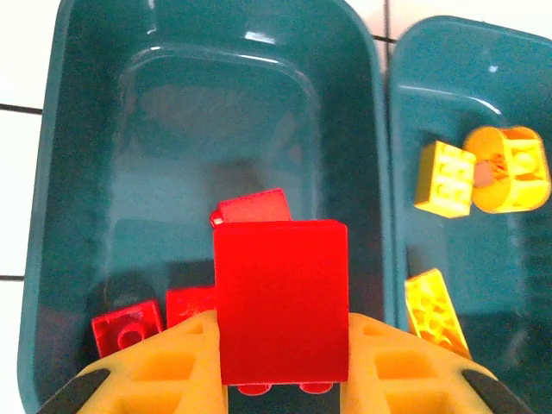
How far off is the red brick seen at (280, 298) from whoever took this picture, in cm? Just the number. 7.1
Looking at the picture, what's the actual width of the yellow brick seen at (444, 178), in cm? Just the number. 3.7
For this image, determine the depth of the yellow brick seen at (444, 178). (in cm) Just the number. 24.3
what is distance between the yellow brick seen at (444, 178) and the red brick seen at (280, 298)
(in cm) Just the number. 21.4
